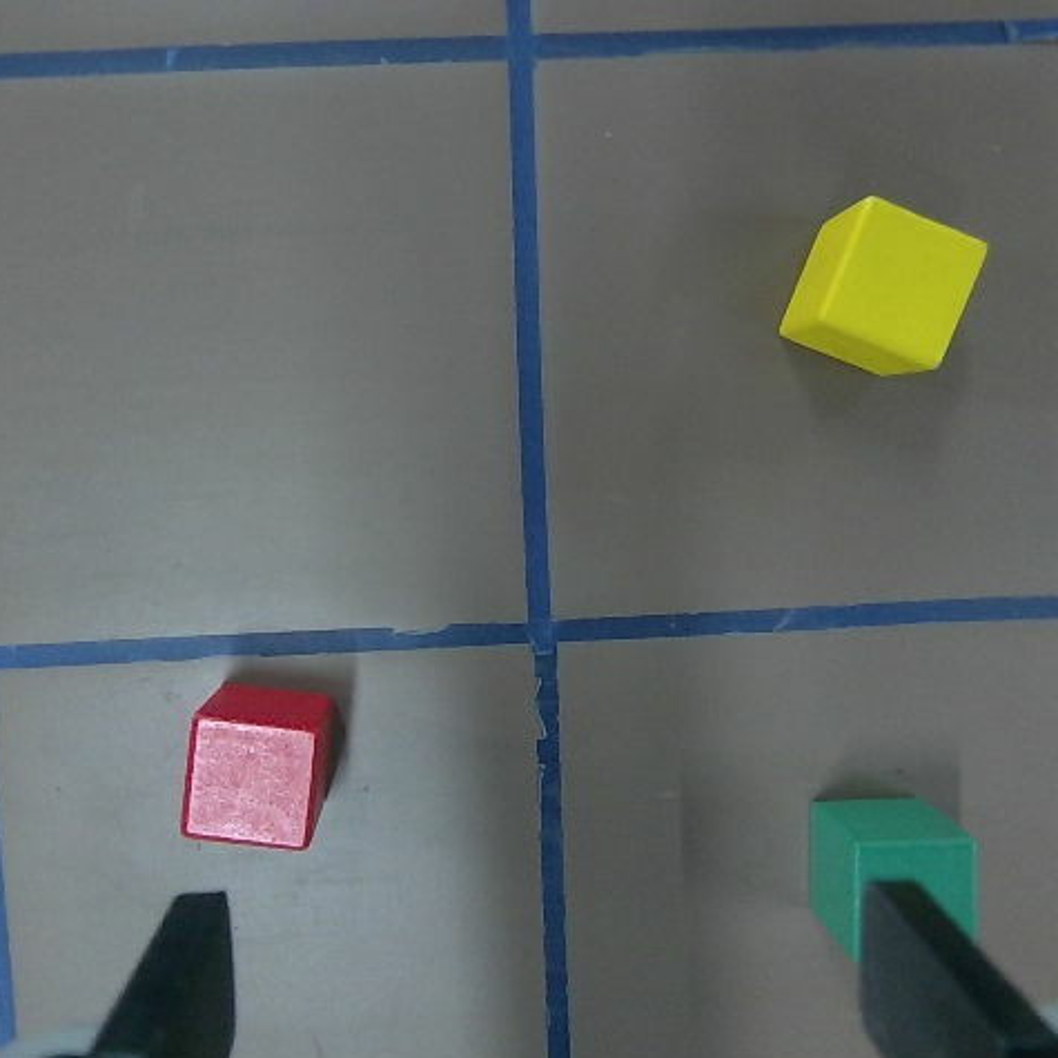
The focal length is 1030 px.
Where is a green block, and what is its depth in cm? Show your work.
Position in the image: (869, 840)
Opposite edges: (811, 878), (976, 878)
Span in the image = 976 − 811 = 165 px
True span ≈ 6.4 cm
Depth = focal length × true span / span in the image = 1030 × 6.4 / 165 = 40.0 cm
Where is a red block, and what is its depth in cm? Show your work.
Position in the image: (261, 745)
Opposite edges: (251, 842), (268, 689)
Span in the image = √((268 − 251)² + (842 − 689)²) = 154 px
True span ≈ 6.1 cm
Depth = focal length × true span / span in the image = 1030 × 6.1 / 154 = 40.8 cm
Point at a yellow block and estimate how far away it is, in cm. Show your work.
Position in the image: (889, 277)
Opposite edges: (810, 258), (958, 320)
Span in the image = √((958 − 810)² + (320 − 258)²) = 160 px
True span ≈ 6.0 cm
Depth = focal length × true span / span in the image = 1030 × 6.0 / 160 = 38.6 cm
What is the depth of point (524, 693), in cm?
43.8
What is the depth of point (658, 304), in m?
0.424
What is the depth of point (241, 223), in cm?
41.7
